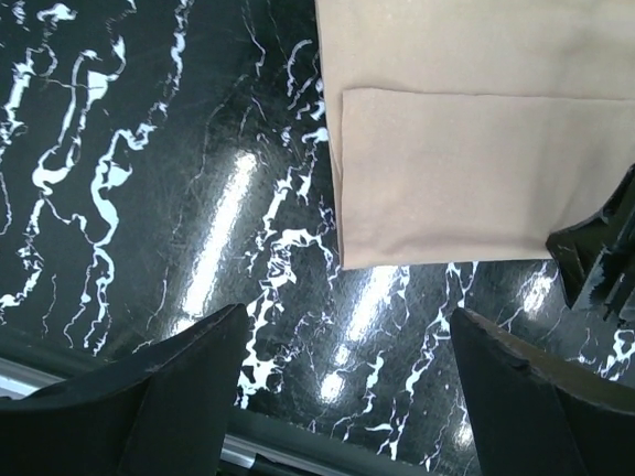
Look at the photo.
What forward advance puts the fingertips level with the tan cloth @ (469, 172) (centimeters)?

18.3 cm.

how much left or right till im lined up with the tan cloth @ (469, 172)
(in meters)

Best guess: 0.088 m right.

